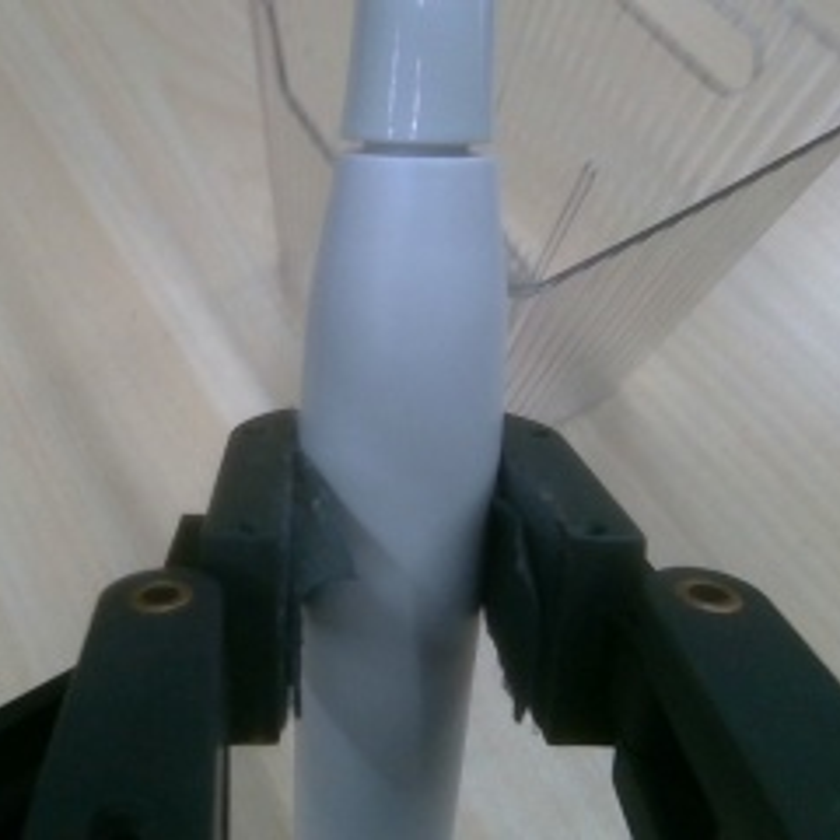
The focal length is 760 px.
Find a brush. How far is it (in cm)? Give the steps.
Pixel: (400, 369)
Opposite edges: (299, 415), (501, 425)
Apparent size = √((501 - 299)² + (425 - 415)²) = 202 px
Physical size ≈ 2.4 cm
Depth = focal length × physical size / apparent size = 760 × 2.4 / 202 = 9.0 cm
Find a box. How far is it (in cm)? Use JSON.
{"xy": [663, 194], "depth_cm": 20.3}
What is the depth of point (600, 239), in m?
0.231
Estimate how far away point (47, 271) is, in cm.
26.3
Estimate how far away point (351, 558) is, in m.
0.090
